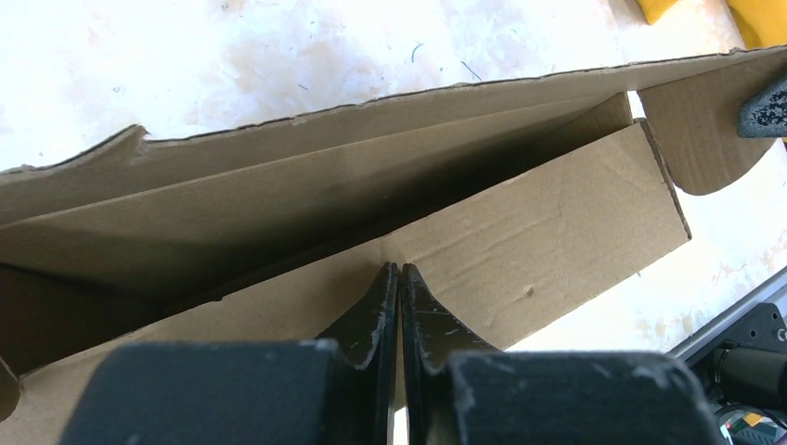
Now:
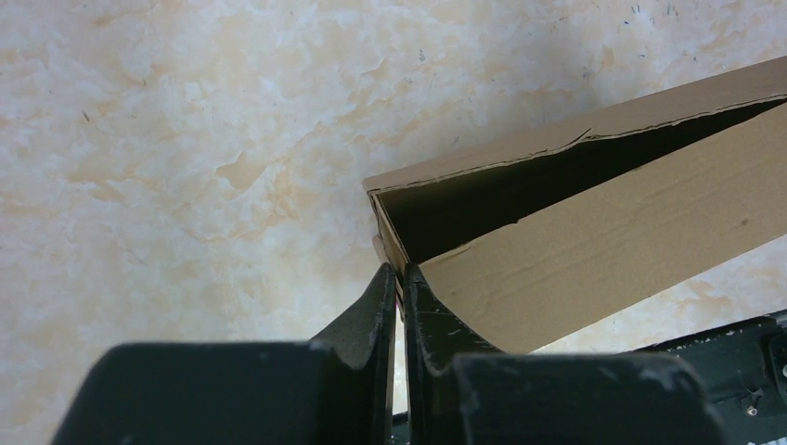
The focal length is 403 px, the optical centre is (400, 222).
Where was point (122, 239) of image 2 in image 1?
out of view
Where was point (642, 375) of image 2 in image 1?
on the gripper
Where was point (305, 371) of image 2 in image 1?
on the gripper
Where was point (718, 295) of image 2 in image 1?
hidden
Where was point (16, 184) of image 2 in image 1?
out of view
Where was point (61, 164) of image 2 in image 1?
out of view
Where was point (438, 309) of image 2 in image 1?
on the gripper
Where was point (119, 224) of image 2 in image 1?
out of view
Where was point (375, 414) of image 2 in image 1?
on the gripper
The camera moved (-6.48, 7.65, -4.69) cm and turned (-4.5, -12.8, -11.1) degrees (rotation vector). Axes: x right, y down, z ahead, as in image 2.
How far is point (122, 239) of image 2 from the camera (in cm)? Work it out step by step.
In image 1: out of view, so can't triangulate
Estimated depth: about 33.9 cm
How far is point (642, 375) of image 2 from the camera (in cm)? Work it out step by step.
In image 1: it moves with the camera, so can't triangulate
Estimated depth: about 3.2 cm
